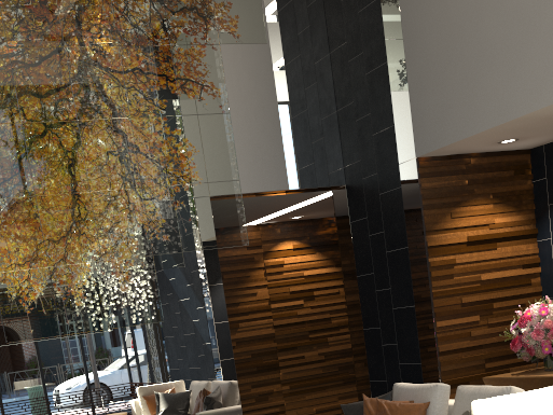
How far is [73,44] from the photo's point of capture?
8358 mm

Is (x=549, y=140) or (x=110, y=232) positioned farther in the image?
(x=549, y=140)

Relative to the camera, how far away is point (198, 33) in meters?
8.83

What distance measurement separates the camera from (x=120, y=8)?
8.57 meters

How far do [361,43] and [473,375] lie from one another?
3.36 metres

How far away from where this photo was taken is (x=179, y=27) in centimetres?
876

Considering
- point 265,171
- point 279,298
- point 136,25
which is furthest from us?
point 279,298

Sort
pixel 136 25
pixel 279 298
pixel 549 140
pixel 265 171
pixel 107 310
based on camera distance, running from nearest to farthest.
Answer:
pixel 107 310 → pixel 136 25 → pixel 549 140 → pixel 265 171 → pixel 279 298

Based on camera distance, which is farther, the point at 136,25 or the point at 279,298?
the point at 279,298

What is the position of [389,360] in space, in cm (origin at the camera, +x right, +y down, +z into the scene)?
(117, 152, 964)

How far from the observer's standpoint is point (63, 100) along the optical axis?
824 cm

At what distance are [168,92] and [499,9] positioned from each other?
278cm

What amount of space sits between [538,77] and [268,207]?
14.4 feet

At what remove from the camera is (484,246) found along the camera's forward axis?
9.19 meters

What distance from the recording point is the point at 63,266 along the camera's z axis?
799cm

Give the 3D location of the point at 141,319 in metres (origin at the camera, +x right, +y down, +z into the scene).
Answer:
(-1.17, 0.94, 8.18)

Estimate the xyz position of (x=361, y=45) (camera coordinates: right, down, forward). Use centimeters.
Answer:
(82, -147, 982)

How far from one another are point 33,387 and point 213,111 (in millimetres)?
2953

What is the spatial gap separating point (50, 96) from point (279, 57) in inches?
109

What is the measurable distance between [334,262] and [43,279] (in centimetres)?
610

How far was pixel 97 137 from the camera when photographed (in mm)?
8304

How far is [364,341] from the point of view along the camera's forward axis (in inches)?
397

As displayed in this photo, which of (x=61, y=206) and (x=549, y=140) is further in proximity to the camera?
(x=549, y=140)
